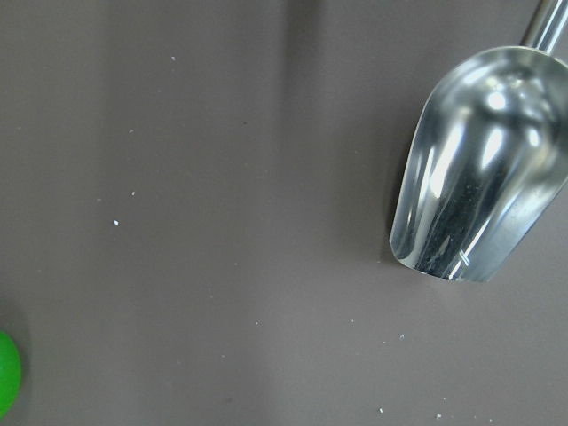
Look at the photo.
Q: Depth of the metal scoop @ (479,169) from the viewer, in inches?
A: Roughly 9.9in.
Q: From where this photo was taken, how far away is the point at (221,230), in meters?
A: 0.282m or so.
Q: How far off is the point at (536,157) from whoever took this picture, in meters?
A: Depth: 0.243m.
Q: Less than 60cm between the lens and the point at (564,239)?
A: yes
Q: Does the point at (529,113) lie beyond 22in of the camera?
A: no
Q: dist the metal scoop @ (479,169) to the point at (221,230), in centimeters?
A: About 17.0cm apart.
